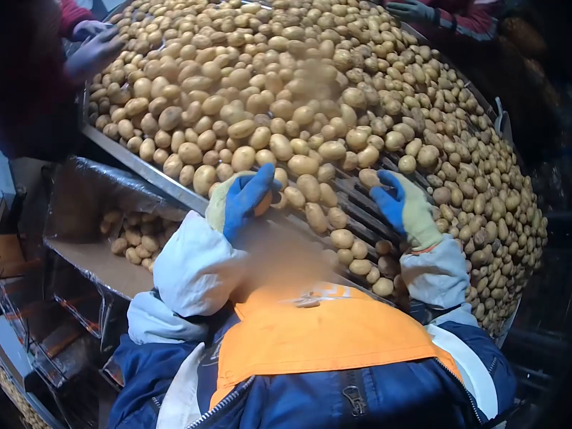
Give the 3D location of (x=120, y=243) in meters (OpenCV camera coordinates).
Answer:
(-0.518, 0.095, 0.545)

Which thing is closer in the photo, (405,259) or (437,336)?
(437,336)

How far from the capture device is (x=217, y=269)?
25.4 cm

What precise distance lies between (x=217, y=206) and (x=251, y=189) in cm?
5.2

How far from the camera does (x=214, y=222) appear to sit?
10.77 inches

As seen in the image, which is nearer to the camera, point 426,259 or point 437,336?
point 437,336

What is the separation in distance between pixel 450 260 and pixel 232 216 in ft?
1.082

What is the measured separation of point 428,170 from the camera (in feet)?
1.639

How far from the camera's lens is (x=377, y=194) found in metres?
0.366

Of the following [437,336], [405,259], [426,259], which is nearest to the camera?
[437,336]

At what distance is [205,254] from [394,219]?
29.3cm

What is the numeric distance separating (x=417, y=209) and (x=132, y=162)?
540mm

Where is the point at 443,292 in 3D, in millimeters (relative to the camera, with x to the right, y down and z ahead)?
(254, 123, 267)

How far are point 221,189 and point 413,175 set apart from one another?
1.691 feet

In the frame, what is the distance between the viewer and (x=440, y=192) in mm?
495

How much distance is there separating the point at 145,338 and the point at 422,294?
1.395 feet

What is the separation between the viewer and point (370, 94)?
1.449 ft

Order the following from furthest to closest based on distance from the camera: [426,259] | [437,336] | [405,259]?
[405,259] > [426,259] > [437,336]

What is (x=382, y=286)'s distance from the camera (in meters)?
0.443

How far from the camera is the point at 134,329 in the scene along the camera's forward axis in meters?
0.224

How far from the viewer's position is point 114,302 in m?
0.456

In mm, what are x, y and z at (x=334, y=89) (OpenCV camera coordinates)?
(116, -287, 440)
